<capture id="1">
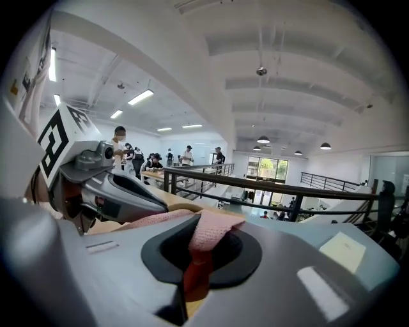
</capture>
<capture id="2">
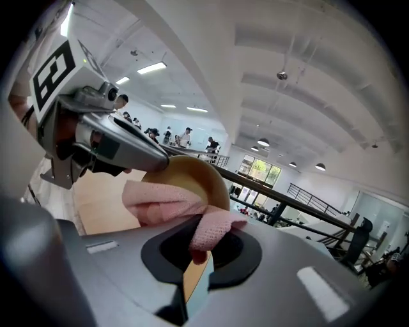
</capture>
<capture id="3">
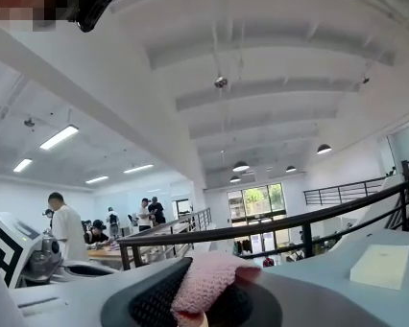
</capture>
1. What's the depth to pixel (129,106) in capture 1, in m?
3.97 meters.
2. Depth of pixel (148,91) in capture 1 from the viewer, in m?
Its depth is about 2.06 meters.
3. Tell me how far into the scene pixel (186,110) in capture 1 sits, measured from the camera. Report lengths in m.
Close to 4.79 meters.
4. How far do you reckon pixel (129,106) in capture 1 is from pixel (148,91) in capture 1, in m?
The distance is about 3.38 meters.
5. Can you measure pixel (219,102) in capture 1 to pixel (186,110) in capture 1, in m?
Straight line: 2.73 meters.
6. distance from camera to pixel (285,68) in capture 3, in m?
About 3.05 meters from the camera.
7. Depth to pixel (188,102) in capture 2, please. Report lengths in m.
It's 5.45 meters away.
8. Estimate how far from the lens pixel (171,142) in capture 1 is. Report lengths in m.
6.66 meters or so.
